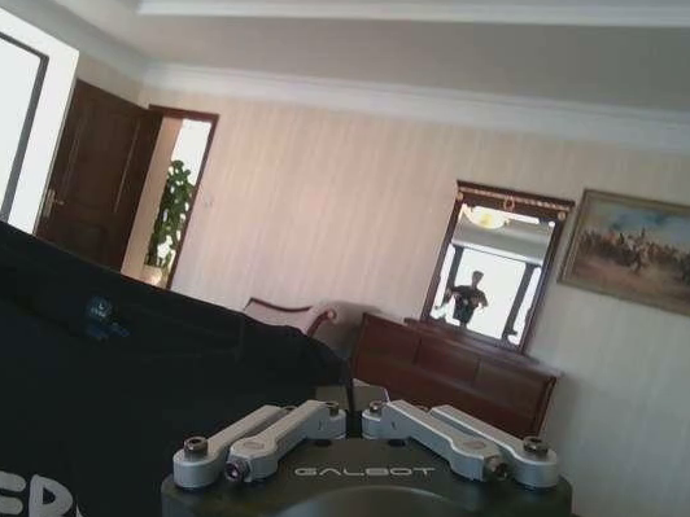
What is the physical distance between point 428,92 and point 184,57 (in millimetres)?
2247

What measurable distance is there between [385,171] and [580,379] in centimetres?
190.5

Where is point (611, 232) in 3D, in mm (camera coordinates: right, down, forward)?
(1580, -152, 3079)

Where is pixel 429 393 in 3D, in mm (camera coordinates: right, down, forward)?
(492, 785, 2944)

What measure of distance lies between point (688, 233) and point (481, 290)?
116.9cm

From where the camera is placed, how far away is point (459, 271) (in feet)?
11.224

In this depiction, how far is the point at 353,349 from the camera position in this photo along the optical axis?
3.435 m

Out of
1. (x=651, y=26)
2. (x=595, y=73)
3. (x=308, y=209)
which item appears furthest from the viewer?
(x=308, y=209)

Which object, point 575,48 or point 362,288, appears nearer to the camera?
point 575,48

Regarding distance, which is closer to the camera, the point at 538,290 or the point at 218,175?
the point at 538,290

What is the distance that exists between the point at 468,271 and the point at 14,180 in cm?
411.0

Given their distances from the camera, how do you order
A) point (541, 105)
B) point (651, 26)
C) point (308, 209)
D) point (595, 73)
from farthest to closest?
point (308, 209), point (541, 105), point (595, 73), point (651, 26)

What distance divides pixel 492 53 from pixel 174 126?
3.233 meters

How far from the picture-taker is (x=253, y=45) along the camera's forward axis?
3783 mm

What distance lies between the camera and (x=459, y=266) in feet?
11.236

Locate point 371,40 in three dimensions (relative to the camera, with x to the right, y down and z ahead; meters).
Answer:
(0.160, -1.329, 3.151)

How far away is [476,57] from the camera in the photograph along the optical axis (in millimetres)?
3002

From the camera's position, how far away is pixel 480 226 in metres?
3.394

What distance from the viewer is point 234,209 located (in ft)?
14.343

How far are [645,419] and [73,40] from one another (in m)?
5.056

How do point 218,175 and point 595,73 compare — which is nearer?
point 595,73

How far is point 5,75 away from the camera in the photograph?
434.9 cm

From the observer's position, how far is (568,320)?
3.129 m
